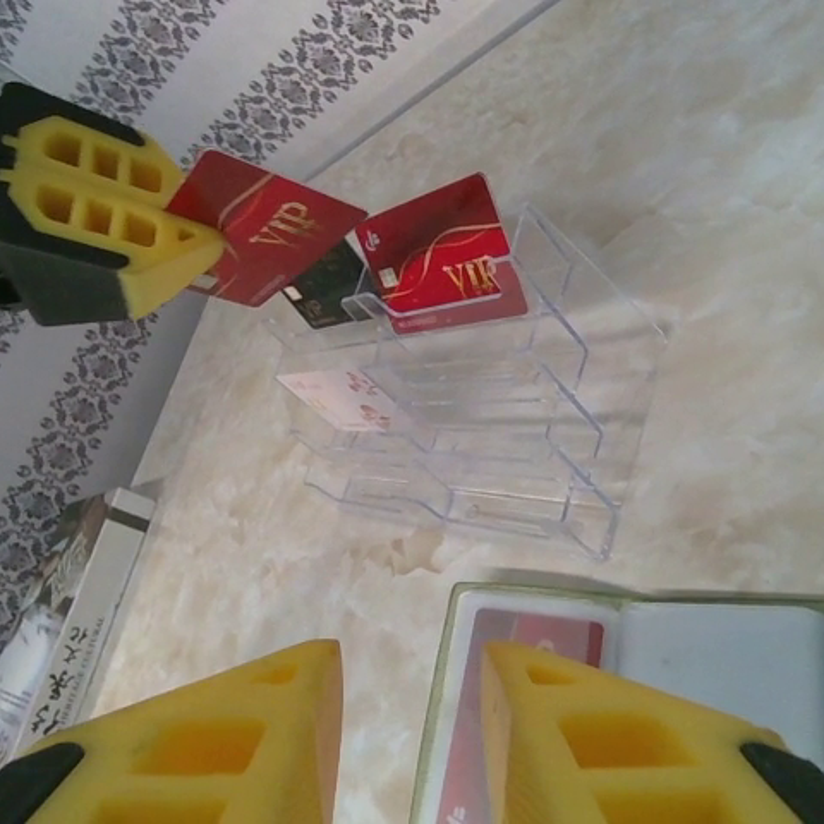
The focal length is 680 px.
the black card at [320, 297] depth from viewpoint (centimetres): 36.5
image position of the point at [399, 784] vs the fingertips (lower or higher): lower
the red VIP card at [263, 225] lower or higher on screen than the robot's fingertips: higher
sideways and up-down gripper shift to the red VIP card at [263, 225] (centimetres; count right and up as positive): -4.7, +3.4
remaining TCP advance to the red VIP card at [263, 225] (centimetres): 15.5
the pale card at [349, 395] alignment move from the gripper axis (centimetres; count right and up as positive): -3.1, -7.3
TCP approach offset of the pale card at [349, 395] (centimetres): 26.0
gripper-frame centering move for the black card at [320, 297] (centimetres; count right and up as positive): -4.7, -2.7
